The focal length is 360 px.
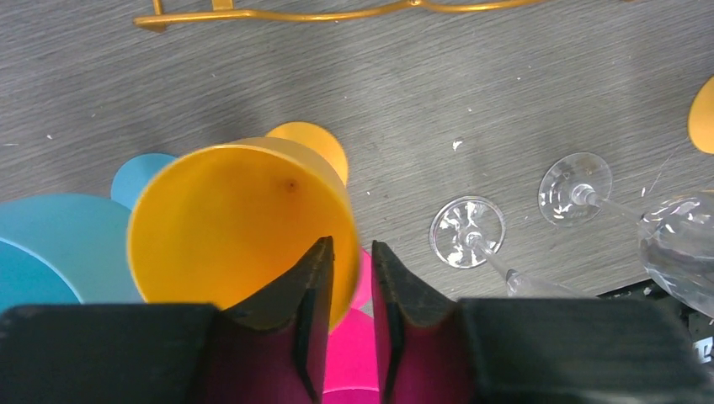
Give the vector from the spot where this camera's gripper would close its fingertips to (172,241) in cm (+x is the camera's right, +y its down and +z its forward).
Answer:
(-7.4, -0.2, 0.2)

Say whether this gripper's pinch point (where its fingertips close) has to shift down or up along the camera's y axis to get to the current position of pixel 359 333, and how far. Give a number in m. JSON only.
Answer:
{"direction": "down", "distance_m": 0.052}

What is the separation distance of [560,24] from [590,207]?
0.16m

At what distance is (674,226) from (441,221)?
0.15 m

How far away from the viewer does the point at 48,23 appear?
9.56 inches

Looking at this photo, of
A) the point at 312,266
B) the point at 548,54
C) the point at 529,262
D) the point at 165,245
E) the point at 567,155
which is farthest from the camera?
the point at 529,262

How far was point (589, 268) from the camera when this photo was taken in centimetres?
34.8

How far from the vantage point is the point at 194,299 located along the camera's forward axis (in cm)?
15.5

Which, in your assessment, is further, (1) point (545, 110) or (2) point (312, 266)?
(1) point (545, 110)

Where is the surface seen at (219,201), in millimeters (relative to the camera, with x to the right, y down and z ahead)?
(-66, -1, 174)

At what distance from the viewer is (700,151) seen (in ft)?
1.05

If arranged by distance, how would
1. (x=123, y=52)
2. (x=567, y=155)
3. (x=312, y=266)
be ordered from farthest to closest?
(x=567, y=155)
(x=123, y=52)
(x=312, y=266)

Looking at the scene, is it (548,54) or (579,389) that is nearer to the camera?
(579,389)

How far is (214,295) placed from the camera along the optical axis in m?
0.16

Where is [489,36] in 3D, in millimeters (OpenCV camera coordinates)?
(100, -126, 273)

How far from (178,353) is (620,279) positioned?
43.1 centimetres

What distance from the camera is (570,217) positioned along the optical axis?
328 millimetres

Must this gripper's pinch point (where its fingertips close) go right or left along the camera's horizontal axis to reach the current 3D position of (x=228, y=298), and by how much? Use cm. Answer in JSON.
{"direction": "left", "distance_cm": 5.6}

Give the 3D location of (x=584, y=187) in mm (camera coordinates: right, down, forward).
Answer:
(202, -14, 320)

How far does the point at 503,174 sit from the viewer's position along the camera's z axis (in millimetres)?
309

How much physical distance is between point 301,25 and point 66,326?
0.26 m

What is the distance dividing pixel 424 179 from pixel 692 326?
1.060 ft

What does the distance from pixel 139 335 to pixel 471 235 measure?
315 millimetres

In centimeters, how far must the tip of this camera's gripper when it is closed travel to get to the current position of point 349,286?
1.6

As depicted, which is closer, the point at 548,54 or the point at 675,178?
the point at 548,54

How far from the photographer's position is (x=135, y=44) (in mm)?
251

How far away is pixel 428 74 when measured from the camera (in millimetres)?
277
